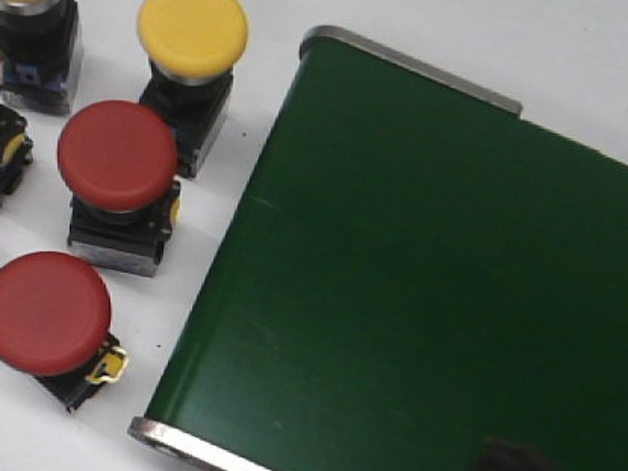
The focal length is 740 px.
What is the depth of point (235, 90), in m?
0.335
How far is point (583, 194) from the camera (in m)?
0.262
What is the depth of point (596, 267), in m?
0.254
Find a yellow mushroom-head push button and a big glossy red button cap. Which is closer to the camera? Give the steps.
Yellow mushroom-head push button: pixel (191, 32), depth ≈ 25.3 cm
Big glossy red button cap: pixel (46, 311), depth ≈ 22.1 cm
Comparison: 22.1 < 25.3
Answer: big glossy red button cap
